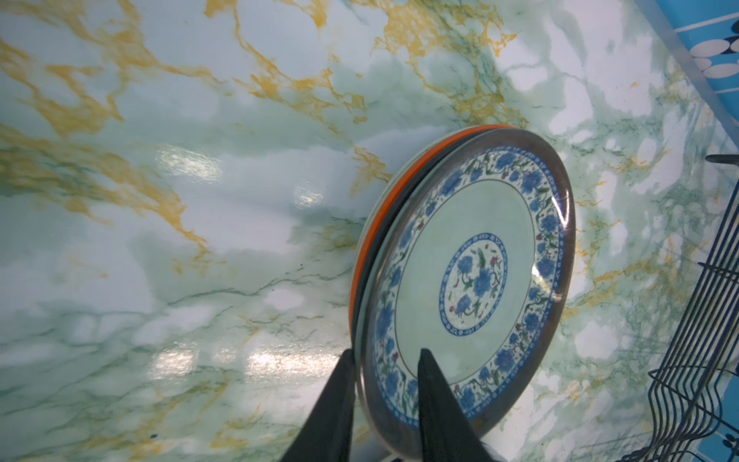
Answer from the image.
Out of point (275, 406) and point (680, 416), the one further from the camera is point (680, 416).
The camera depth at point (247, 121) is 10.7 centimeters.
The segment joining point (247, 121) and point (275, 406) has a length of 13.8 centimeters.
